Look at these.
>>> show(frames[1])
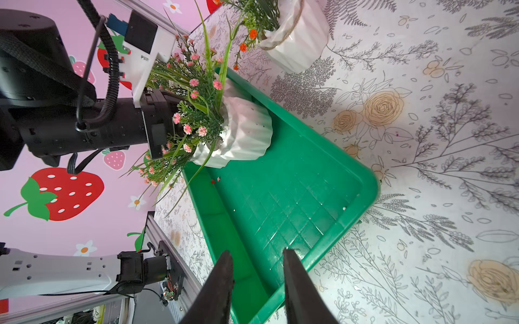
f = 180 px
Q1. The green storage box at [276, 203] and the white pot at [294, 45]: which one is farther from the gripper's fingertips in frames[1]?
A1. white pot

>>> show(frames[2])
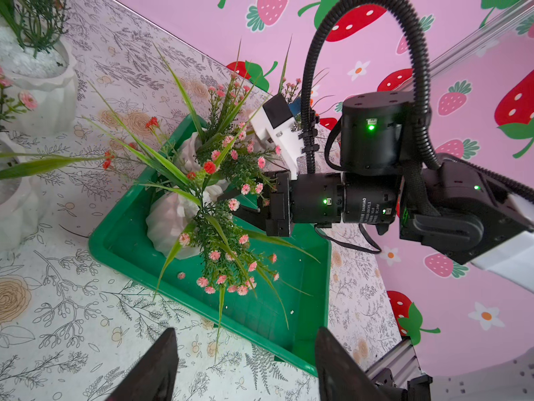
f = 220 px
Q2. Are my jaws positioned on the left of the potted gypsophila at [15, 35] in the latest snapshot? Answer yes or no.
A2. No

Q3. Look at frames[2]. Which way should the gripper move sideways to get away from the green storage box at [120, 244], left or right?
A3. right

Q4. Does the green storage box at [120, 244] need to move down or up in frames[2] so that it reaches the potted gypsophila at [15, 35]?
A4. up

